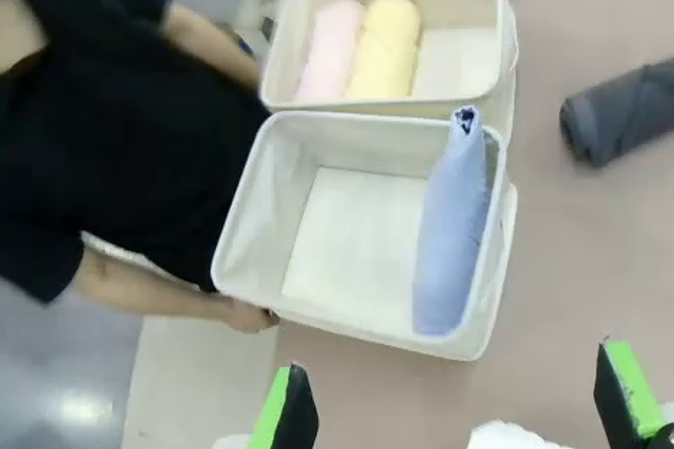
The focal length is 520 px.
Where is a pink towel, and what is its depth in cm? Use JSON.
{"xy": [337, 22], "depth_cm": 68.3}
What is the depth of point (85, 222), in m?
0.557
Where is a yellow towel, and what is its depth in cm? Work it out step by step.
Position in the image: (389, 43)
Edge pixels: (359, 44), (415, 57)
Apparent size = √((415 - 359)² + (57 - 44)²) = 57 px
Actual size ≈ 7.7 cm
Depth = focal length · actual size / apparent size = 520 · 7.7 / 57 = 70.2 cm
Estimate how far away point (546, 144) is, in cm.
63.1
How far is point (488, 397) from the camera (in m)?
0.551
